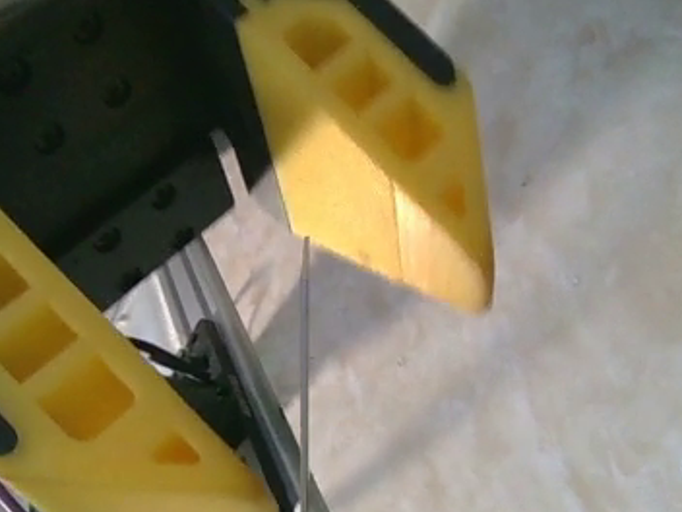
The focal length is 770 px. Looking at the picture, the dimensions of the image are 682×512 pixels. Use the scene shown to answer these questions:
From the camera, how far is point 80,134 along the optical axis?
0.148 m

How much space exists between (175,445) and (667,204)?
229mm

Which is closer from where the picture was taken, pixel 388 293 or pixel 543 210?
pixel 543 210

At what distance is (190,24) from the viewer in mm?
148

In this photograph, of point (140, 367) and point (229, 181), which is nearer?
point (140, 367)

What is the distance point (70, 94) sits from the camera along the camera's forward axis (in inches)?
5.57

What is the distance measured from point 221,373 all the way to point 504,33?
28.8 cm

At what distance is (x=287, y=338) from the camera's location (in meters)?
0.482

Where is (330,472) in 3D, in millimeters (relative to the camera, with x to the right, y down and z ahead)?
(-6, 116, 404)

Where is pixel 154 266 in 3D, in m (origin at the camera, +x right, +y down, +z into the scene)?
(-0.044, 0.003, 0.179)

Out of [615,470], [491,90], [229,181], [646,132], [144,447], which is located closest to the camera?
[144,447]

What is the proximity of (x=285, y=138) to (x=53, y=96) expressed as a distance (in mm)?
44

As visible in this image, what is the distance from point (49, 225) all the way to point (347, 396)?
10.89 inches

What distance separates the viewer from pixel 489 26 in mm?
399

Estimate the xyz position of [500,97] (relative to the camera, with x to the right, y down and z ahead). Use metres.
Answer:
(0.077, -0.076, 0.375)

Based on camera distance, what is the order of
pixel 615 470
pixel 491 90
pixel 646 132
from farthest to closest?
1. pixel 491 90
2. pixel 646 132
3. pixel 615 470

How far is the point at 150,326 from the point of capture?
70.1 cm

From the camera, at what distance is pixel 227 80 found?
0.496 ft

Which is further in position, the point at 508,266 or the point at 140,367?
the point at 508,266

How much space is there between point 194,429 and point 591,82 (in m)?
0.273

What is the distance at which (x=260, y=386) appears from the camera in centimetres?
49.5

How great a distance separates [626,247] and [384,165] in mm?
193

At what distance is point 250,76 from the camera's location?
141mm
